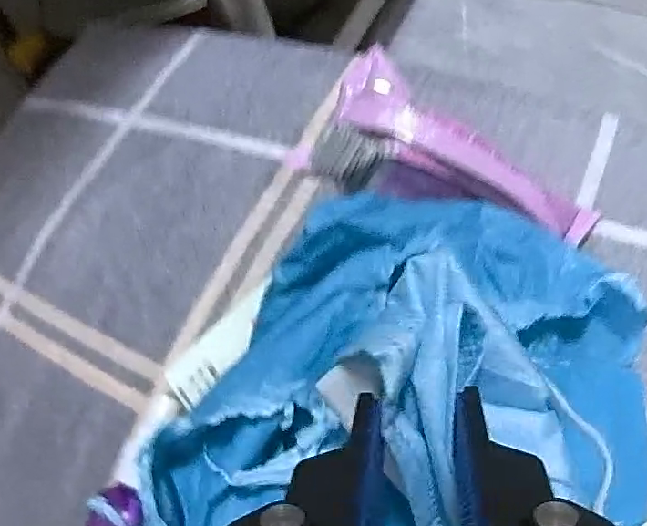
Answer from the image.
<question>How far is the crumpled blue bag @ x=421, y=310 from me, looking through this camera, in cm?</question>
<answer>The crumpled blue bag @ x=421, y=310 sits about 13.1 centimetres away.</answer>
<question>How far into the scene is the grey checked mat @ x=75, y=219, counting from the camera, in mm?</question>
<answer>It's roughly 282 millimetres from the lens.</answer>
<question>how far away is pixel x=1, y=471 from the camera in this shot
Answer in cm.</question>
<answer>Its depth is about 22.2 centimetres.</answer>
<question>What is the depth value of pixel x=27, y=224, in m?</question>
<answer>Its depth is about 0.291 metres.</answer>
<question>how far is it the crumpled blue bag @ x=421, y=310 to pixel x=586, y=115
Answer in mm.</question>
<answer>Roughly 166 millimetres in a straight line.</answer>
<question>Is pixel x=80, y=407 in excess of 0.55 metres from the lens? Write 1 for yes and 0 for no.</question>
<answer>0</answer>
